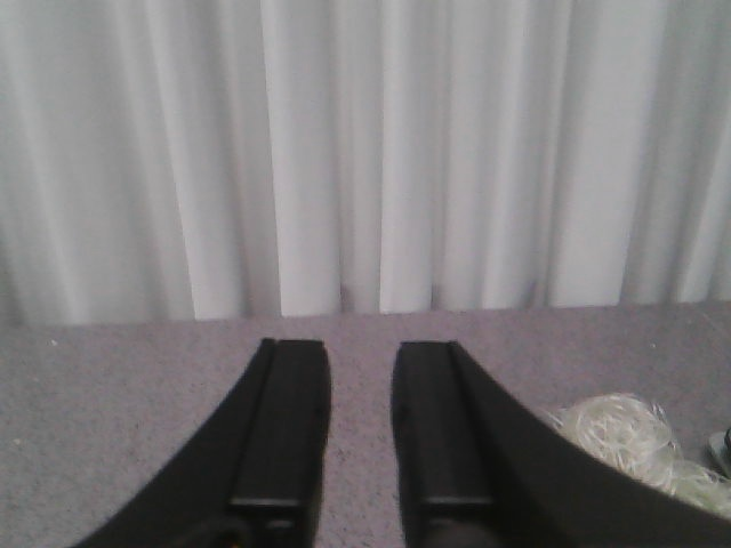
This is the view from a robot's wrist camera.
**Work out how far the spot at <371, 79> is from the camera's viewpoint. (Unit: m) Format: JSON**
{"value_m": 0.643}

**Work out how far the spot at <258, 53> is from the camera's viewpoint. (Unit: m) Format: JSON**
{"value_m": 0.632}

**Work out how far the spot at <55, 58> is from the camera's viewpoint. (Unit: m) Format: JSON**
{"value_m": 0.620}

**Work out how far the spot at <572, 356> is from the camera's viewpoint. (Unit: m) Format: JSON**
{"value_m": 0.647}

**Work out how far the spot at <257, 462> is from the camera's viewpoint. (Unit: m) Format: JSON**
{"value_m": 0.076}

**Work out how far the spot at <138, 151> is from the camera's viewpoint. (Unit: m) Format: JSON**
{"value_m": 0.676}

